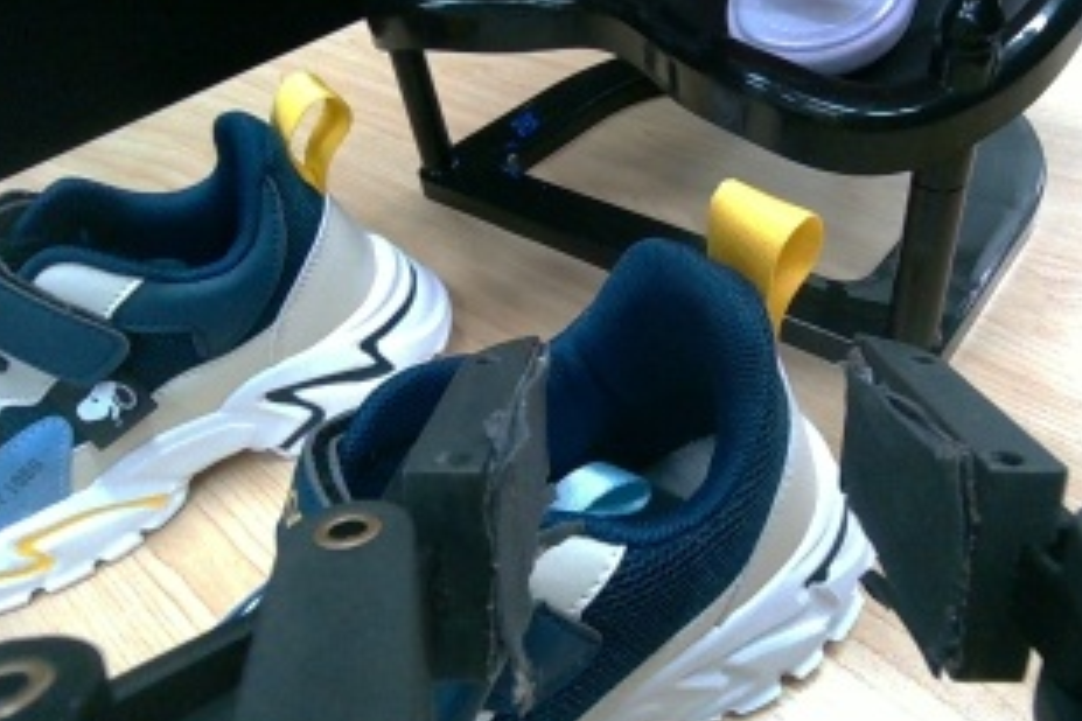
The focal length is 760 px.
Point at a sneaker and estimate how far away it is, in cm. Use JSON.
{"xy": [176, 323], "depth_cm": 22.1}
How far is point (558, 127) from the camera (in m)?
0.406
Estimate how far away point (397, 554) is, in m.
0.065
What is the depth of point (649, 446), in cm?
18.5
